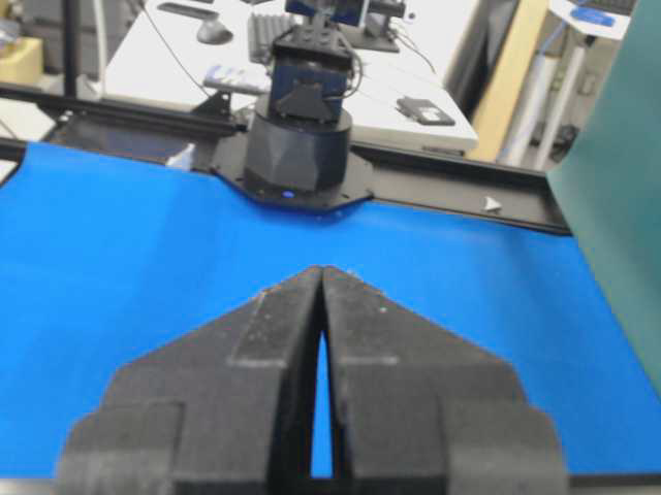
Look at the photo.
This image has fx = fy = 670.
Query: How far into the scene is the point at (512, 182), counting from the camera (centimetres)? Reply in plain English.
Result: 95.9 centimetres.
Query: Work out how far the point at (542, 481) is from the point at (373, 116). Measure in centimetres. Reply in plain English.
Result: Estimated: 115.7 centimetres.
Query: Work out how far the point at (469, 31) is from the camera's viewpoint. Measure in centimetres. Reply in plain English.
Result: Roughly 242.3 centimetres from the viewpoint.
Query: Who's farther from the camera here, the point at (542, 481) or the point at (373, 116)? Reply in plain English.
Result: The point at (373, 116).
Query: Estimate the camera's range to the point at (500, 306). Measure in centimetres. Reply in plain English.
Result: That's 69.6 centimetres.
Query: What's the camera's distance to the point at (656, 55) (centimetres)? Reply in plain English.
Result: The depth is 76.0 centimetres.
Query: For this image, determine the depth of the point at (99, 141). Measure in centimetres. Reply in plain English.
Result: 84.3 centimetres, roughly.
